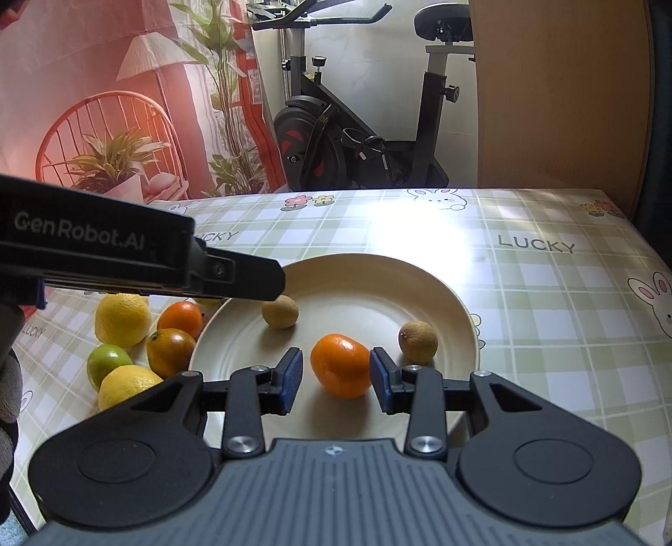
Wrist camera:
Q: Which one's nearer, pixel (x=558, y=119) or pixel (x=326, y=83)?
A) pixel (x=326, y=83)
B) pixel (x=558, y=119)
A: B)
Q: ok so pixel (x=334, y=221) and pixel (x=358, y=187), which one is further away from the camera in this shot
A) pixel (x=334, y=221)
B) pixel (x=358, y=187)
A: B)
Q: From where the camera stands, is pixel (x=474, y=292) or pixel (x=594, y=223) closer?
A) pixel (x=594, y=223)
B) pixel (x=474, y=292)
A: B)
Q: Depth estimate for pixel (x=328, y=419), please.
A) 33.3 cm
B) 9.6 cm
C) 17.9 cm
A: C)
